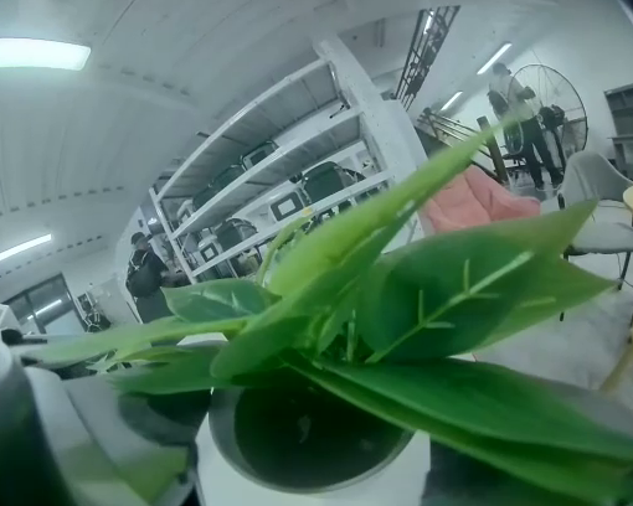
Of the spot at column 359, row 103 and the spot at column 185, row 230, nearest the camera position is the spot at column 359, row 103.
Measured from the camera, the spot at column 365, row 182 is 111 centimetres away.
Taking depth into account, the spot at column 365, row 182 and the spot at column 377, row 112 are 70 centimetres apart.
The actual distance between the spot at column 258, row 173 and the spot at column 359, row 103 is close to 77 centimetres.
